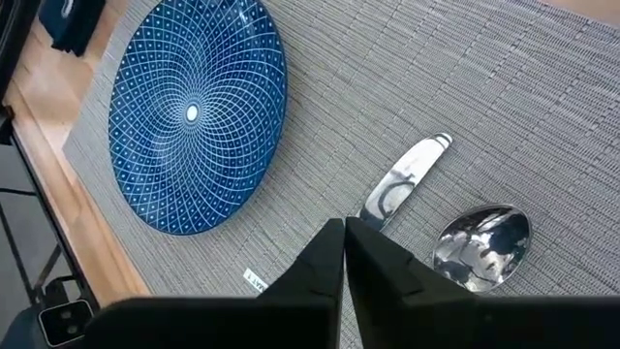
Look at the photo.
Question: Which one is deeper in the image, the spot at pixel (329, 26) or the knife at (401, 184)?
Answer: The spot at pixel (329, 26)

Question: Q: distance between the small white tag at (254, 282) and the knife at (401, 184)? No need to be exact.
Answer: About 14cm

Question: Depth reading at the small white tag at (254, 282)? No need to be exact.
Answer: About 24cm

Question: Now find how far the spot at pixel (264, 118) is from the spot at pixel (258, 35). No need to be exact.
Answer: About 7cm

Question: Give the depth of the spot at pixel (168, 121) relative to the camera. No need to be exact.
Answer: About 29cm

